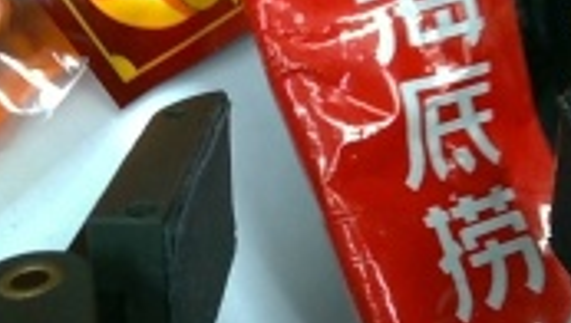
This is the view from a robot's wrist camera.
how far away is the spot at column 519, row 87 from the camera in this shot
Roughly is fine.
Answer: 4 inches.
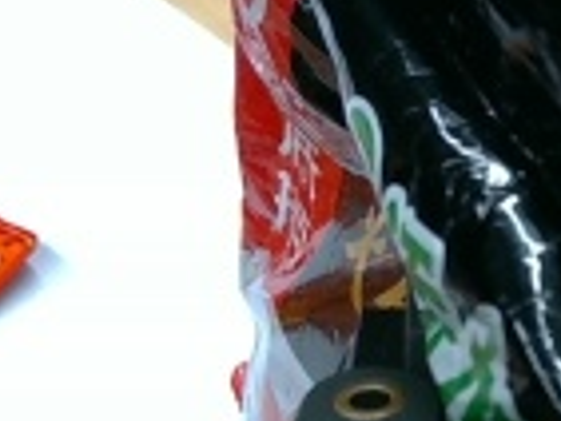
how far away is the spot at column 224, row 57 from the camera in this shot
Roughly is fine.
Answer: 22 inches.
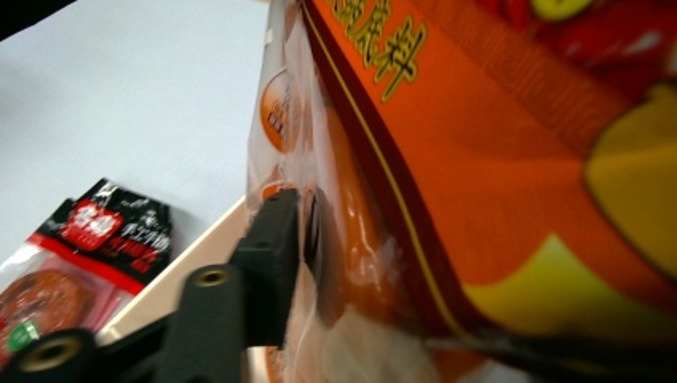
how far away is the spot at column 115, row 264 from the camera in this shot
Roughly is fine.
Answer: 9 inches.
